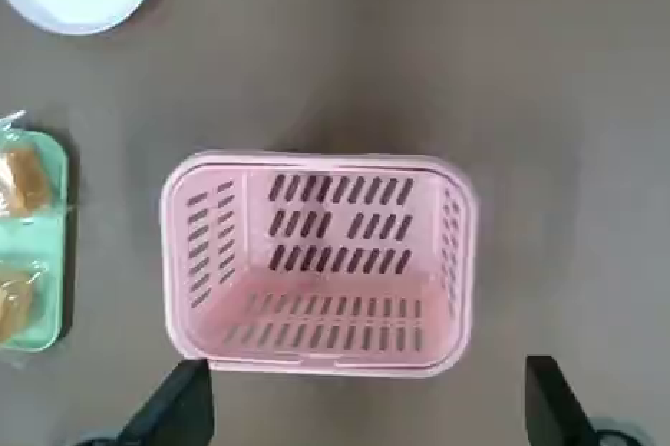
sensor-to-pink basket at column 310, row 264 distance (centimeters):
64
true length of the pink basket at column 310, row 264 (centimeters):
27
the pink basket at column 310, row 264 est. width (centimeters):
19
